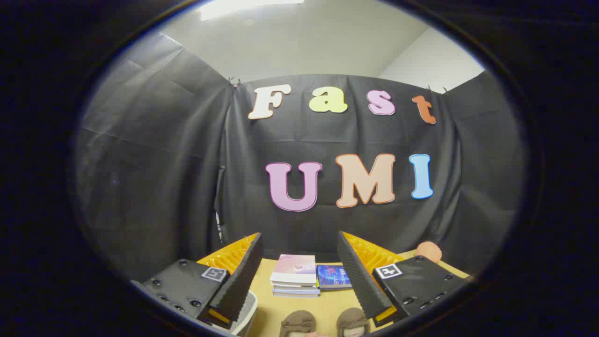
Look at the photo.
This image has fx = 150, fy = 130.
The spot at pixel 226,206 sits 33.7 inches from the camera.
The spot at pixel 328,114 is at a depth of 35.1 inches.
The camera is separated from the spot at pixel 304,138 by 34.9 inches.
